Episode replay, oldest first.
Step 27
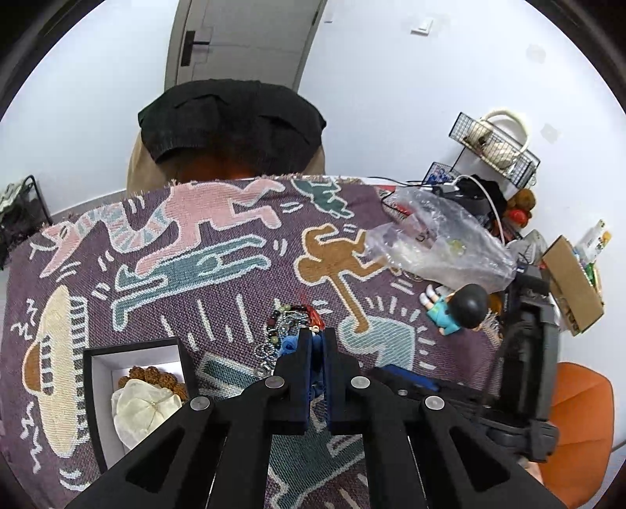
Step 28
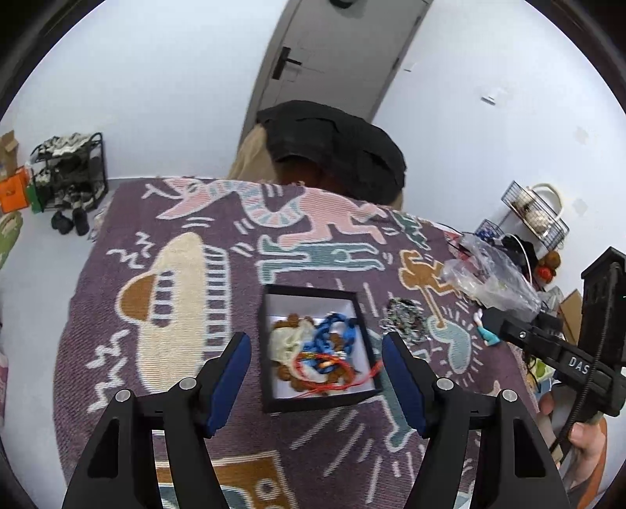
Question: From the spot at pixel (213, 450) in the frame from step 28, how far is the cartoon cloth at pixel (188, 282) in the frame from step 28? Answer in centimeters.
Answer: 19.1 cm

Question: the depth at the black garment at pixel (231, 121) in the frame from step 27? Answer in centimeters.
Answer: 46.2 cm

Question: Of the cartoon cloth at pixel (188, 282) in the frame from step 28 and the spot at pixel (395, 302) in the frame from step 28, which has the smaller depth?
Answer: the cartoon cloth at pixel (188, 282) in the frame from step 28

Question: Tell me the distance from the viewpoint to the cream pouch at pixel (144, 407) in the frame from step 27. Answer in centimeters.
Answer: 14.9 cm

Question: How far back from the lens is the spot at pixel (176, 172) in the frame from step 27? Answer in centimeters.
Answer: 45.6 cm

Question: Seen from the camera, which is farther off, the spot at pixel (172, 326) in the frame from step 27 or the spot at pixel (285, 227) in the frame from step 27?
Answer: the spot at pixel (285, 227) in the frame from step 27

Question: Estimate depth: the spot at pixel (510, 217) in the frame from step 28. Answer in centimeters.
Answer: 71.6 cm

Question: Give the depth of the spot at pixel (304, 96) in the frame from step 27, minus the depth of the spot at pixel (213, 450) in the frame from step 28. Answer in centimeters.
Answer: 111.9 cm

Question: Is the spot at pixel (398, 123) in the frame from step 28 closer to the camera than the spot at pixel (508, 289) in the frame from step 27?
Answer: nope

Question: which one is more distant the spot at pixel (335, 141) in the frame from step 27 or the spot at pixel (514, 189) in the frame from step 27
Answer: the spot at pixel (335, 141) in the frame from step 27

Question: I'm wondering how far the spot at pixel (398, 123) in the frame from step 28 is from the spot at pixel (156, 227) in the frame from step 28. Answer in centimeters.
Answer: 152.6 cm

